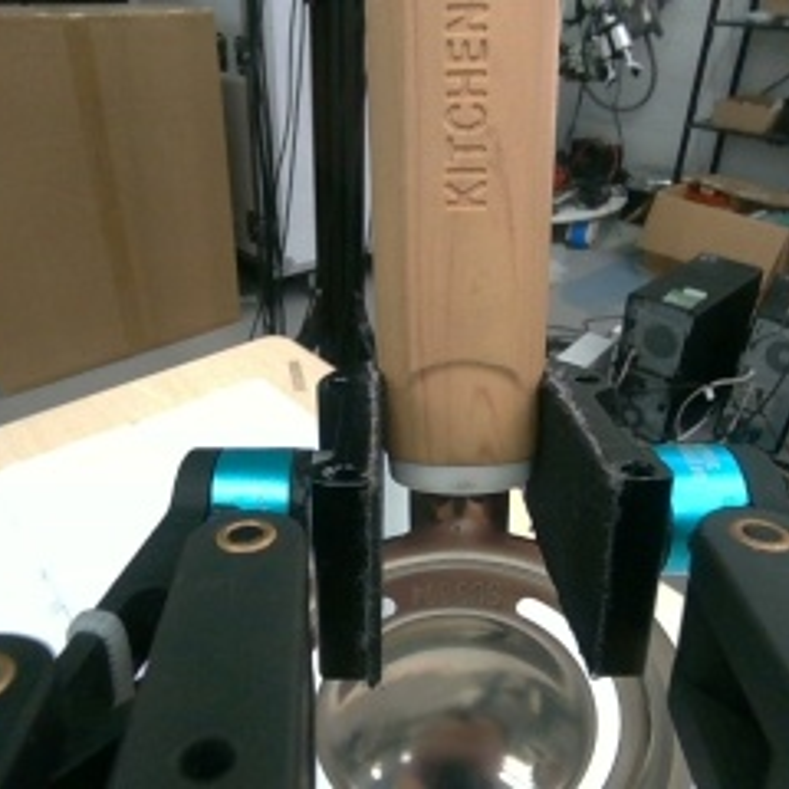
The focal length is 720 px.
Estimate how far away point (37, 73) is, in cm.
166.9
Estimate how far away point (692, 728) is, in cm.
6.8
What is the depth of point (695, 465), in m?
0.082
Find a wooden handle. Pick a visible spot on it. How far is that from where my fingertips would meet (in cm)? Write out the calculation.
Where the fingertips would meet: at (440, 435), depth ~ 11.2 cm
Wooden handle: at (458, 54), depth ~ 8.7 cm
Ahead = object depth - fingertip depth = 8.7 - 11.2 = -2.5 cm
Right of the fingertips ~ 0.0 cm
Down from the fingertips ~ -4.8 cm
Distance = sqrt(ahead**2 + right**2 + down**2) = sqrt((-2.5)**2 + 0.0**2 + (-4.8)**2) = 5.4 cm
